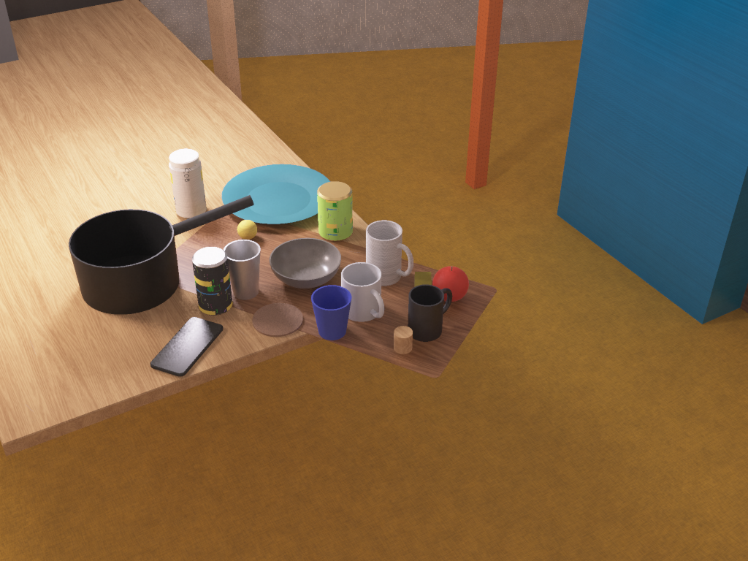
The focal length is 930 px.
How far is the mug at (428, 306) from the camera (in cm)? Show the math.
Real size ≈ 10.5 cm
Edge pixels: (425, 341), (431, 285)
Size in pixels = √((431 - 425)² + (341 - 285)²) = 56 px
Depth = focal length × real size / size in pixels = 930 × 10.5 / 56 = 174.4 cm
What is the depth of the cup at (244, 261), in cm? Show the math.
Real size ≈ 11.6 cm
Edge pixels: (240, 239), (252, 297)
Size in pixels = √((252 - 240)² + (297 - 239)²) = 59 px
Depth = focal length × real size / size in pixels = 930 × 11.6 / 59 = 182.8 cm
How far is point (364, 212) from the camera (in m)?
3.420
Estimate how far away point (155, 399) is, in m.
1.655
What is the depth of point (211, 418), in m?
2.592
